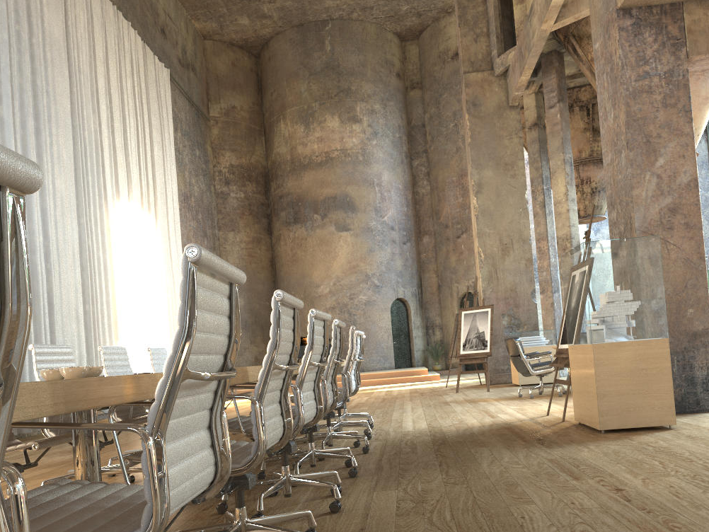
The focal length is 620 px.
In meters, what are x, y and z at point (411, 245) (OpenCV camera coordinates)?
(1.90, -0.65, 20.98)

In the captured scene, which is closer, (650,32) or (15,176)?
(15,176)

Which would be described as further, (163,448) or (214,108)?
(214,108)

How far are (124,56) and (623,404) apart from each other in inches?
516

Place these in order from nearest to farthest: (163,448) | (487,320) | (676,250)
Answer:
1. (163,448)
2. (676,250)
3. (487,320)

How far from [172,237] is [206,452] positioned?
583 inches

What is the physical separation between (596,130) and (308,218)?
9.12m

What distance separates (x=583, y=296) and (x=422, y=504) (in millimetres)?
49762

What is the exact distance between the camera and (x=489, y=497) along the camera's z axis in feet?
9.93

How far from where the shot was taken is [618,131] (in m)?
6.30

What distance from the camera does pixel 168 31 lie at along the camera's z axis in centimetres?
1794

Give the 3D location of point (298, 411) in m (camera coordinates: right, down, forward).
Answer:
(-0.27, 0.70, 2.96)

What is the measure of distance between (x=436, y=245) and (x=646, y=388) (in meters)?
16.7

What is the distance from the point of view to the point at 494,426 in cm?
581

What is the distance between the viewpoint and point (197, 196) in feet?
61.6

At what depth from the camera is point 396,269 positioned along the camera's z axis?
20235mm

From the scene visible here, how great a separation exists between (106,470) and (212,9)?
60.3 feet

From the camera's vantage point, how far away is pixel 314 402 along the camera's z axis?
11.1 feet

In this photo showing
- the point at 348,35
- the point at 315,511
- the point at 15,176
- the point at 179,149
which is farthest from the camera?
the point at 348,35

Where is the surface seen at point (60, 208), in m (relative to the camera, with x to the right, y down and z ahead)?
(-4.94, -0.95, 10.67)

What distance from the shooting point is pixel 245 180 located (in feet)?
69.9

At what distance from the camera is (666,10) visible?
245 inches

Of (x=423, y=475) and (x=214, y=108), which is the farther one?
(x=214, y=108)
